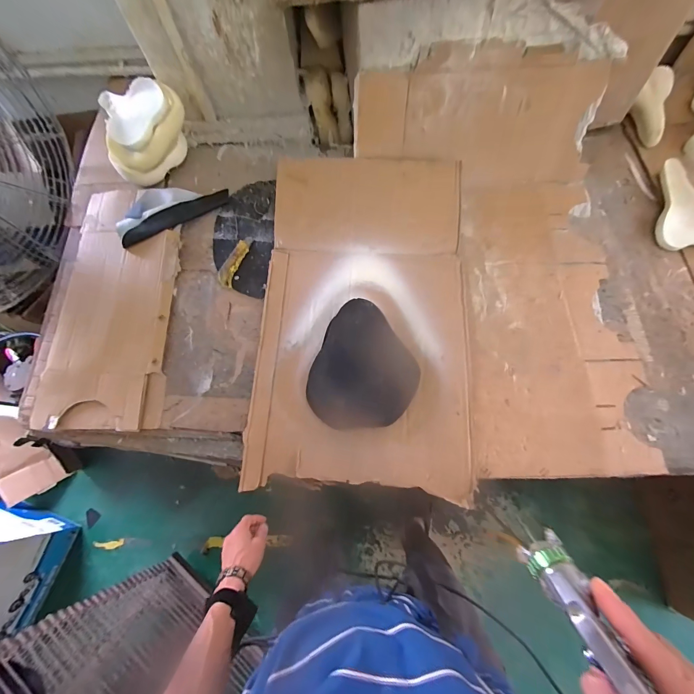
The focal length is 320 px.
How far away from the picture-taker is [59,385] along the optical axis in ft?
2.39

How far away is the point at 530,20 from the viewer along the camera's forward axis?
655mm

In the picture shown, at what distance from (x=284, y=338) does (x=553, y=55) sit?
0.86 meters

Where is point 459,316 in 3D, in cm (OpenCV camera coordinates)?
(25.9, -6.9, 73.8)

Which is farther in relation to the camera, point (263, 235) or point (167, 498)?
point (167, 498)

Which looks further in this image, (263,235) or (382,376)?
(263,235)

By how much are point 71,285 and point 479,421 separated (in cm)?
100.2

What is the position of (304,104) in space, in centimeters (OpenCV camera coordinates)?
(-11.2, -63.8, 84.5)

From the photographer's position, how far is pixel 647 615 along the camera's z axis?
1224 mm

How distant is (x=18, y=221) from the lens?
80.5 cm

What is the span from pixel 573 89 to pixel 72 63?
57.03 inches

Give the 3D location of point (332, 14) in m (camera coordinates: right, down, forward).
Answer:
(-0.033, -0.782, 0.755)

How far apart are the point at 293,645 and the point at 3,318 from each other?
4.706 ft

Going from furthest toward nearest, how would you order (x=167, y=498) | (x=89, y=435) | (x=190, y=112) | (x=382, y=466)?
(x=167, y=498), (x=190, y=112), (x=89, y=435), (x=382, y=466)

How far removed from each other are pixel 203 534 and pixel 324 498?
0.53 metres

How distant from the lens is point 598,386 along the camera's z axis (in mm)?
673

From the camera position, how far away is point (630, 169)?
3.050 ft

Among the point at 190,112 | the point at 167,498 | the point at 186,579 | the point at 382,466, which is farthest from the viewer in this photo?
the point at 167,498

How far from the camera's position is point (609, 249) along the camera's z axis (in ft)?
2.72

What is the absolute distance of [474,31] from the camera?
2.163 feet

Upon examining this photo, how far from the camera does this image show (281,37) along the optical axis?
71.7 cm

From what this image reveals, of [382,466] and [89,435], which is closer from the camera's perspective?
[382,466]

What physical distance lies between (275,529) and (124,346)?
105.9 cm
